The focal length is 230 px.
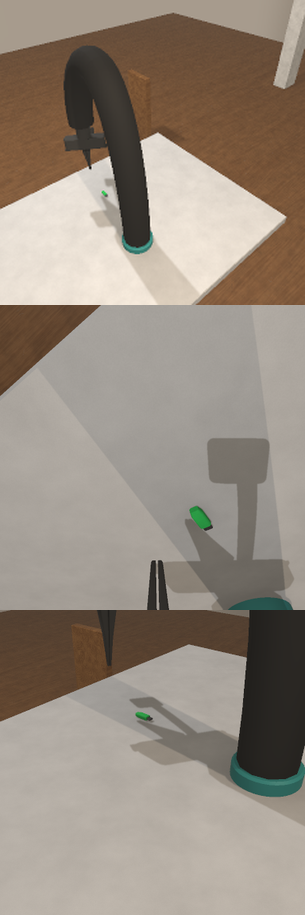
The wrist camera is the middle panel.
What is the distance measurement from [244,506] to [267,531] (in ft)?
0.146

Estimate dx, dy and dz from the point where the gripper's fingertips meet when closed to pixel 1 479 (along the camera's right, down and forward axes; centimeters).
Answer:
(-11.9, -3.6, 6.3)

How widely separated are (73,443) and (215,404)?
0.327ft

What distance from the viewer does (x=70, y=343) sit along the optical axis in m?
0.126

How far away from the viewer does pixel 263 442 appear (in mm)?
163

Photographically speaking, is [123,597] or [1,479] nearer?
[1,479]

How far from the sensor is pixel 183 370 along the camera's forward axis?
13.5 cm

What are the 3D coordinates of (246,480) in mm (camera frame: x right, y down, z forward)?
(74, 18, 183)

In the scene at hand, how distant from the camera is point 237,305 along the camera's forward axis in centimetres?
11.7

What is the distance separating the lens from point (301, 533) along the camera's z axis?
0.222 metres

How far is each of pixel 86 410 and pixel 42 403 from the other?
0.027 meters

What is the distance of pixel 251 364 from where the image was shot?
133 millimetres

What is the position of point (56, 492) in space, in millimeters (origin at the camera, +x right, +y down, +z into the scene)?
(-78, 28, 187)

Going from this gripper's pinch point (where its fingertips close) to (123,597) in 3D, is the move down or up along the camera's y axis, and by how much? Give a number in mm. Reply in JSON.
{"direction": "down", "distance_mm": 122}

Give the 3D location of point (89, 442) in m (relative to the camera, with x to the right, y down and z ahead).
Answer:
(-0.044, -0.011, 0.161)

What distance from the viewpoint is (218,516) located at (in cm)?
20.7

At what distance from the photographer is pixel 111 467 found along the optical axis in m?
0.174

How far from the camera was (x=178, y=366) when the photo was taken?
13.3 cm

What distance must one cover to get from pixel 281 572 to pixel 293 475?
14.4 centimetres

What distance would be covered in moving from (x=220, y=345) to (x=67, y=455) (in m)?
0.123

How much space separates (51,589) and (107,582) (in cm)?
7.0
